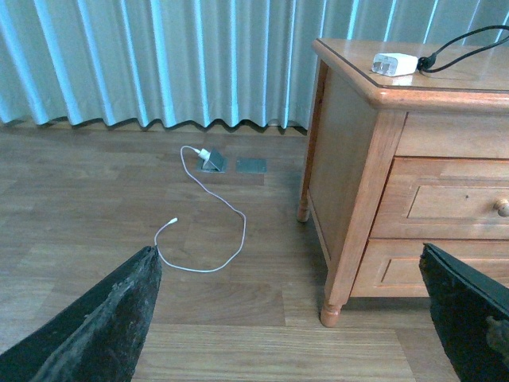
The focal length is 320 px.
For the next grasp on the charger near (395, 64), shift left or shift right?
Right
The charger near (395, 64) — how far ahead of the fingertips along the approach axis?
13.8 inches
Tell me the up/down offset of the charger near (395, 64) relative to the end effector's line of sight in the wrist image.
Up by 0.6 inches
